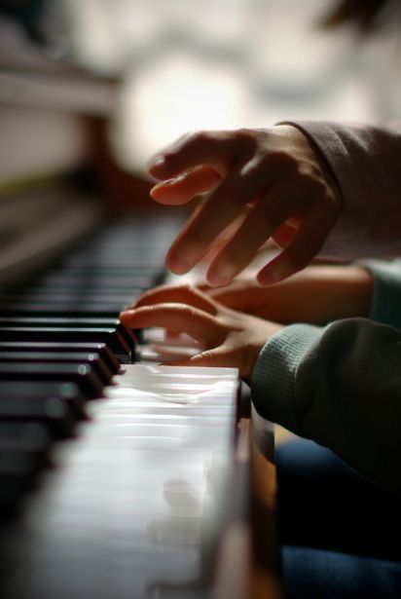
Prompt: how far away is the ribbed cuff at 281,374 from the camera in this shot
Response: Around 27.5 in

